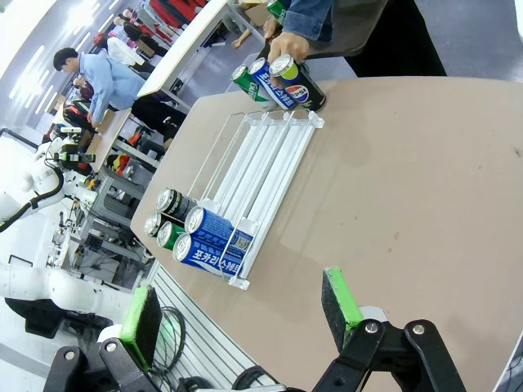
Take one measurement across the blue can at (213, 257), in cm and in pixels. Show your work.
True span ~ 13.0 cm
Edges: (174, 244), (239, 266)
Apparent span = sqrt((239 - 174)**2 + (266 - 244)**2) = 69 px
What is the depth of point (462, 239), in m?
0.33
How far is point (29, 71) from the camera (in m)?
3.36
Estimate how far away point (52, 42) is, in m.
3.43
